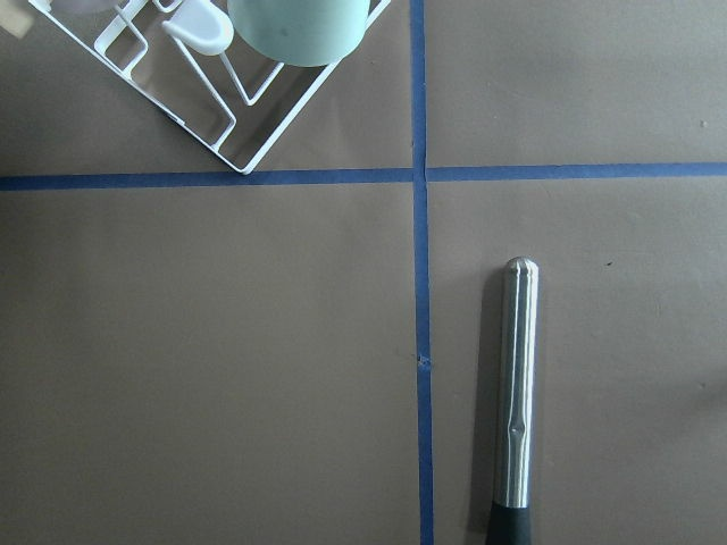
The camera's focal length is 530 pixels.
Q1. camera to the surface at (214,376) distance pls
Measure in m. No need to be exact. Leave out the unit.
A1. 0.37

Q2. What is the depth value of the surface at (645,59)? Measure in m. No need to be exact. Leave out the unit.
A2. 0.38

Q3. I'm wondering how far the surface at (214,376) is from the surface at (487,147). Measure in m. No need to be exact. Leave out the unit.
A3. 0.25

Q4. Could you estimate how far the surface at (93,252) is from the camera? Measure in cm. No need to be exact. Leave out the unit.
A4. 37

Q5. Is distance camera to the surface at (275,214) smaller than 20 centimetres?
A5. no

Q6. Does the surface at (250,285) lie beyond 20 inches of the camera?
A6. no

